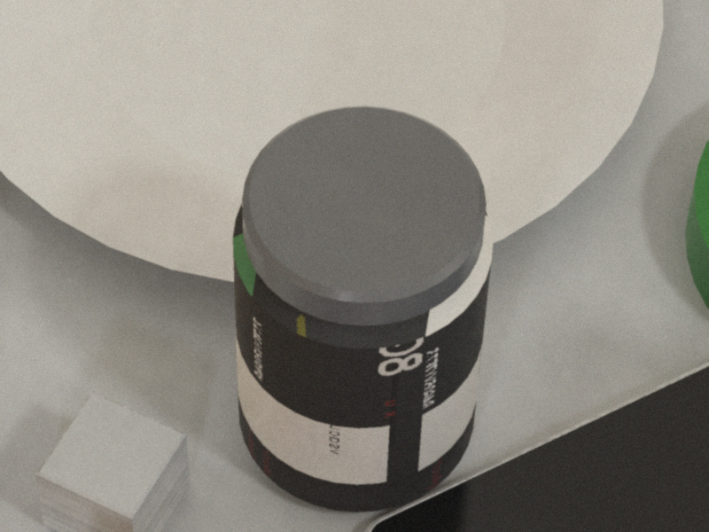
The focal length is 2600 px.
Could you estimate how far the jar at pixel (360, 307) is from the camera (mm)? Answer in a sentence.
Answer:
Its depth is about 694 mm.
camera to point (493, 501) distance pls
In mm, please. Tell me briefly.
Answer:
Looks like 779 mm.
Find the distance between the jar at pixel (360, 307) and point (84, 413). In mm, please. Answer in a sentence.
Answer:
The distance is about 113 mm.
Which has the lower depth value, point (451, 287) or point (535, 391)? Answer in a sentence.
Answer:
Point (451, 287) sits closer.
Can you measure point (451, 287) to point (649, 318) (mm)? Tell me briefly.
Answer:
Somewhere around 142 mm.
